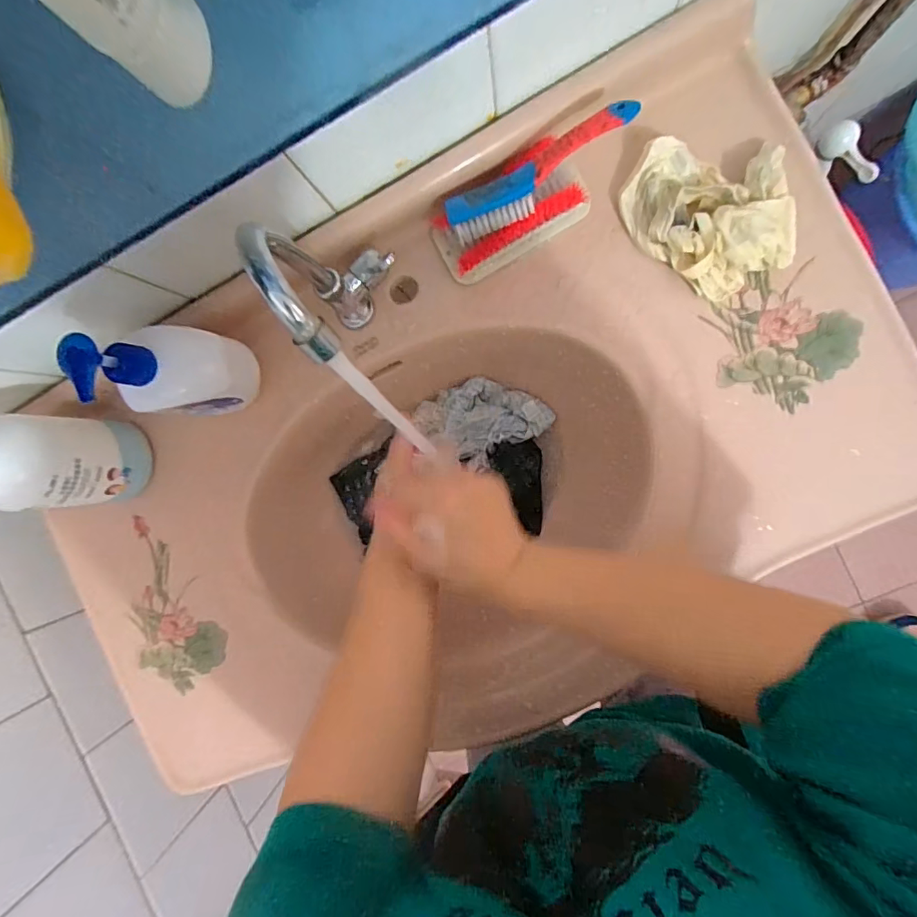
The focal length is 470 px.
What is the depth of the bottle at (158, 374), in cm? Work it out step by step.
Endpoints: (60, 369), (259, 369)
Actual size ≈ 16.8 cm
Size in pixels = 259 - 60 = 199 px
Depth = focal length × actual size / size in pixels = 470 × 16.8 / 199 = 39.7 cm
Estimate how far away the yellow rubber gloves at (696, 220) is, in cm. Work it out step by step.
Endpoints: (619, 213), (797, 213)
Actual size ≈ 14.2 cm
Size in pixels = 797 - 619 = 178 px
Depth = focal length × actual size / size in pixels = 470 × 14.2 / 178 = 37.5 cm
